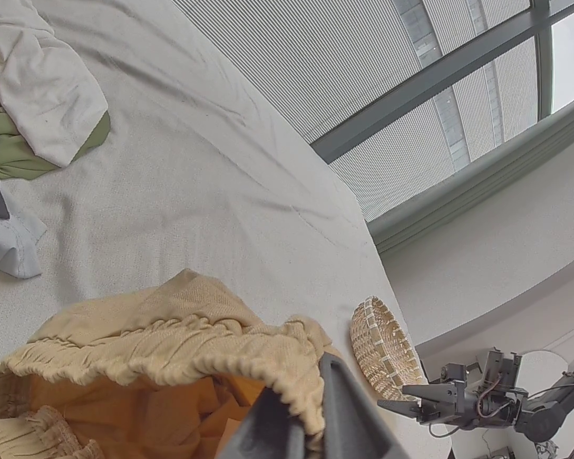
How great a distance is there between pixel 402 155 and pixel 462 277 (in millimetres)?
981

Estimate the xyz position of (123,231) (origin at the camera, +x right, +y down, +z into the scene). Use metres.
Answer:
(-0.184, 0.003, 0.281)

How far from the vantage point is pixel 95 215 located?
0.851 ft

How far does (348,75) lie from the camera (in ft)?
3.994

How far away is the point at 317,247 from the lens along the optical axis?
720mm

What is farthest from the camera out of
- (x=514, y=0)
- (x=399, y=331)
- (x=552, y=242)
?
(x=552, y=242)

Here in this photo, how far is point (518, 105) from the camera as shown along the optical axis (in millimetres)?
1303

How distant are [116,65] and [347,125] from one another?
1249mm

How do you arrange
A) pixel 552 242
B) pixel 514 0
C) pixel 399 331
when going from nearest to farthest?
pixel 399 331 → pixel 514 0 → pixel 552 242

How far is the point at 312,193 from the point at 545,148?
192.7cm

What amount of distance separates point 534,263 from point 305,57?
192.9cm

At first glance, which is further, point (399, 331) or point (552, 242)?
point (552, 242)

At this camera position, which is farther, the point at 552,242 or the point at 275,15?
the point at 552,242

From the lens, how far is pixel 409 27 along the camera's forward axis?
3.398 ft

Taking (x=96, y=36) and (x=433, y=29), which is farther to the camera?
(x=433, y=29)

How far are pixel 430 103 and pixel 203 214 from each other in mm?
1417

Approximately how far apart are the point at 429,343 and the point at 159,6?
7.691ft

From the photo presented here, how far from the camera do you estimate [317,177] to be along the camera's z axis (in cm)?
110.4

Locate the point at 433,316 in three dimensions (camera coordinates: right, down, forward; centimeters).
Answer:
(102.4, 62.7, 172.7)

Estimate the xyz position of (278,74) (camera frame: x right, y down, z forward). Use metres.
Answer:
(-0.049, -0.722, 1.155)

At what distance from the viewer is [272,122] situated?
0.983 metres

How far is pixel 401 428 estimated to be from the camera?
55.2 centimetres

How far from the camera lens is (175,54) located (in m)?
0.572
